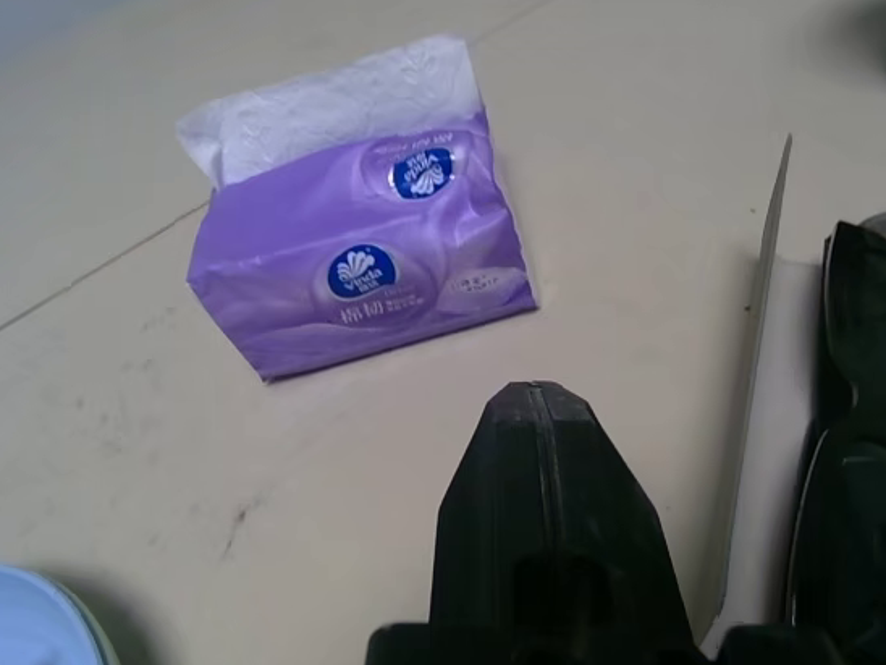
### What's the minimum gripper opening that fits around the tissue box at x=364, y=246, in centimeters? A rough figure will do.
11

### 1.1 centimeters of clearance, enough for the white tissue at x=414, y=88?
No

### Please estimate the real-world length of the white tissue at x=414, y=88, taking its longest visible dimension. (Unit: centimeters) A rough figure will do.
11

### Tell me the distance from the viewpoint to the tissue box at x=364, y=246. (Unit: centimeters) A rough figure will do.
22

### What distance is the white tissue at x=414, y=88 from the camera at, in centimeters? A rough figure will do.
23

